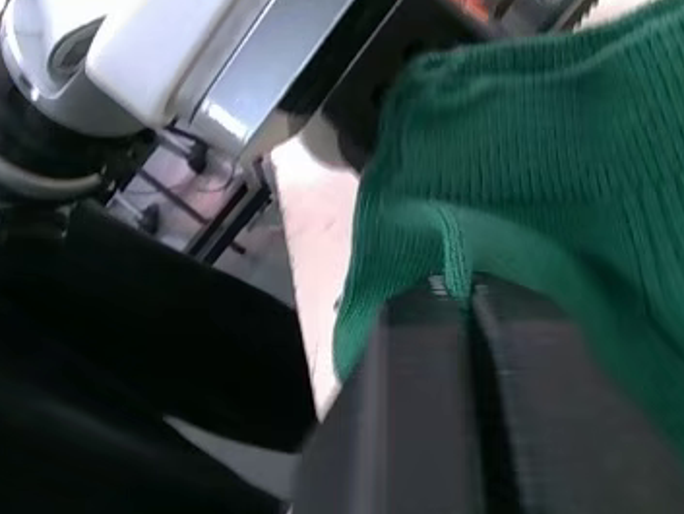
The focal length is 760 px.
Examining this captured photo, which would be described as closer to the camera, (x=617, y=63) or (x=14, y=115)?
(x=617, y=63)

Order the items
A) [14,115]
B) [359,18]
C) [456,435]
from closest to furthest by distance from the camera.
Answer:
1. [456,435]
2. [359,18]
3. [14,115]

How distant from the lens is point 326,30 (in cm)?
11.2

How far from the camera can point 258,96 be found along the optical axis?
0.117 m

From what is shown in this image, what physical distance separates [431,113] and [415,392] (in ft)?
0.250

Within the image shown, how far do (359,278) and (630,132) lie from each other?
0.168ft

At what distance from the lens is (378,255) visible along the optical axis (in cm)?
12.6

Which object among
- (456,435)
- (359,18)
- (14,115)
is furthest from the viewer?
(14,115)

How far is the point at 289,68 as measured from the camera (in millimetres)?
115

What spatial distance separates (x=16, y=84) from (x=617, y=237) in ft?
0.671

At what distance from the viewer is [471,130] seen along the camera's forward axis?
0.131 metres

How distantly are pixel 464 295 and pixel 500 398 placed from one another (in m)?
0.022

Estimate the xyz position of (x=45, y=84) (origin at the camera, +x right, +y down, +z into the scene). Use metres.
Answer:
(-0.091, -0.053, 0.239)

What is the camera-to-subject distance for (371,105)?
155 millimetres

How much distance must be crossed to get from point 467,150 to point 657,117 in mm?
32

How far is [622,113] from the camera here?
0.121 m

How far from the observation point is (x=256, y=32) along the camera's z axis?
0.113 metres

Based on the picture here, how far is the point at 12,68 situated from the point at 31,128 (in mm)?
25

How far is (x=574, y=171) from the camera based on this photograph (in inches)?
4.99

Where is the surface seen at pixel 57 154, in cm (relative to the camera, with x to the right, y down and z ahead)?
(-10.1, -3.6, 27.6)

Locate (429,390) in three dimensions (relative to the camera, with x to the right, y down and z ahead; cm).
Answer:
(0.8, 1.2, 6.6)

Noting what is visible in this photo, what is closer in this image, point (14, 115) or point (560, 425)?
point (560, 425)
